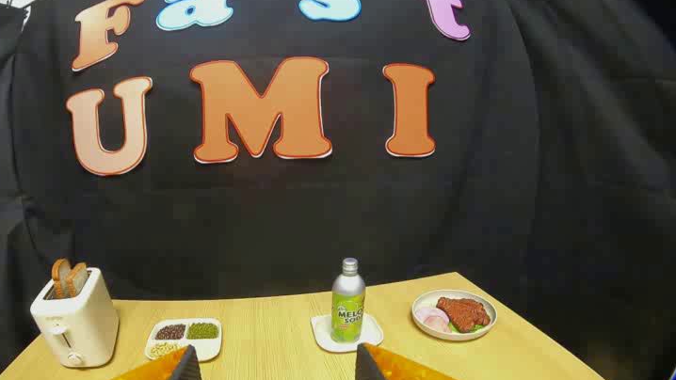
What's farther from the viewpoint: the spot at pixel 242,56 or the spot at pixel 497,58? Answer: the spot at pixel 497,58
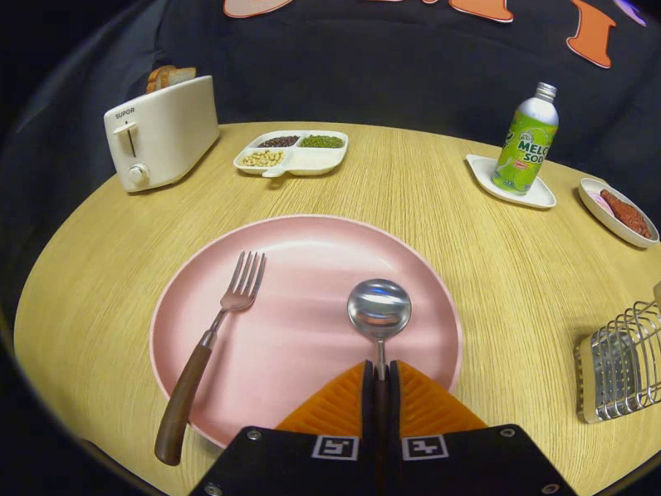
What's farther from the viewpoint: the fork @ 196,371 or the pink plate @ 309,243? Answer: the pink plate
